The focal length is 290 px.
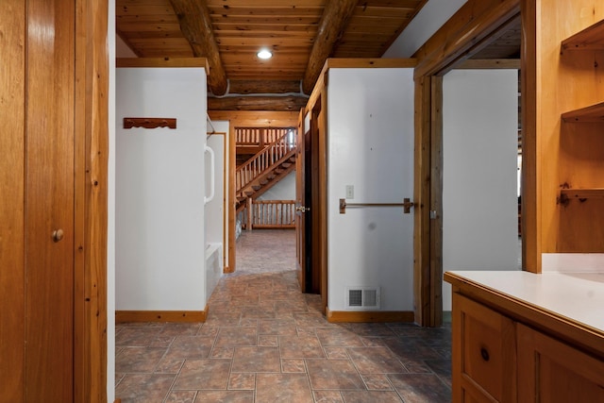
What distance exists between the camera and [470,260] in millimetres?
2637

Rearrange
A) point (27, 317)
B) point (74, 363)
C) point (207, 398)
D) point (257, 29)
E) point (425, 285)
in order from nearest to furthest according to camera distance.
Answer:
1. point (27, 317)
2. point (74, 363)
3. point (207, 398)
4. point (425, 285)
5. point (257, 29)

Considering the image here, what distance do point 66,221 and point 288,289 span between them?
8.89 feet

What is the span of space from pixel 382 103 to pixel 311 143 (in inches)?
42.1

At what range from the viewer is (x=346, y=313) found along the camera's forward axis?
2.64 metres

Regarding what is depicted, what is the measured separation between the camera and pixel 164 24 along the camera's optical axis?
2906 millimetres

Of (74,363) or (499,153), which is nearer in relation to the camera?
(74,363)

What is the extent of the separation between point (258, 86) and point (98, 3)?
324cm

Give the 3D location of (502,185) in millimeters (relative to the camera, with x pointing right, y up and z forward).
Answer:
(1792, 143, 2609)

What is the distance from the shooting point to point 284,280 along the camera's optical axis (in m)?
3.96

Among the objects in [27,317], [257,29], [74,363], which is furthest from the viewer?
[257,29]

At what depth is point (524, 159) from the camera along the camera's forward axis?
1396 mm

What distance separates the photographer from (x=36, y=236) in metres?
1.04

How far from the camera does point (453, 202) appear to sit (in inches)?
103

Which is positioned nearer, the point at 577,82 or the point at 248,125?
the point at 577,82

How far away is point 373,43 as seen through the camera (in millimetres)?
3318

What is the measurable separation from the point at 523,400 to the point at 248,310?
2384 mm

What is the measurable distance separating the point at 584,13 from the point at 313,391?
2295 mm

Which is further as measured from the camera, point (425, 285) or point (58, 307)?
point (425, 285)

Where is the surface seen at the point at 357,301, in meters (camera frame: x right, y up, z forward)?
(0.50, -0.91, 2.66)

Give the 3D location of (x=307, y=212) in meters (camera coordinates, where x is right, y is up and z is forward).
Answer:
(0.06, -0.14, 3.53)

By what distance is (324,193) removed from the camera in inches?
110

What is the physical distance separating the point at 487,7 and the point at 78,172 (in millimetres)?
2390
